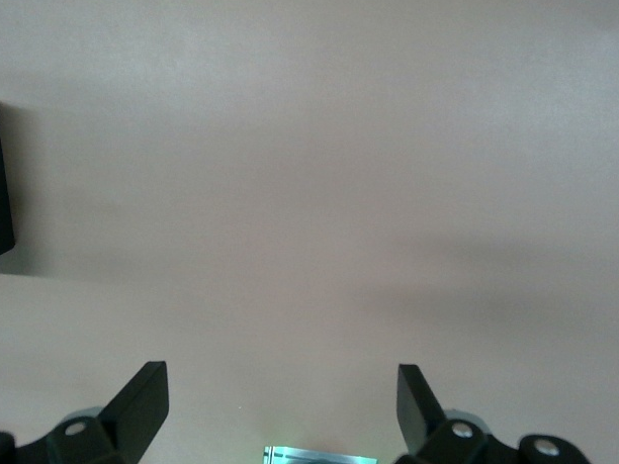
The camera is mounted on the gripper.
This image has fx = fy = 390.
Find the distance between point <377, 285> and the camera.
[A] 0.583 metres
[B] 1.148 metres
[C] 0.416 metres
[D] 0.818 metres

A

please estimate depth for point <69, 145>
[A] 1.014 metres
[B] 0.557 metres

B

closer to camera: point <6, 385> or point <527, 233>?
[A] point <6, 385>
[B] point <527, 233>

B

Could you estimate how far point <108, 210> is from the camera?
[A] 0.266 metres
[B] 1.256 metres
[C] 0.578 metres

C

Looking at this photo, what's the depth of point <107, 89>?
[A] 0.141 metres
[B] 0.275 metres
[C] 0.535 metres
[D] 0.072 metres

C

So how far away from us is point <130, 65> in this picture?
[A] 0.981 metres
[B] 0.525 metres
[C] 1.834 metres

B

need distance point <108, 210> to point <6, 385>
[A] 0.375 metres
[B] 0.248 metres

A

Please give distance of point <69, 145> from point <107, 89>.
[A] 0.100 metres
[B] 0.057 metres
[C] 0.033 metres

A

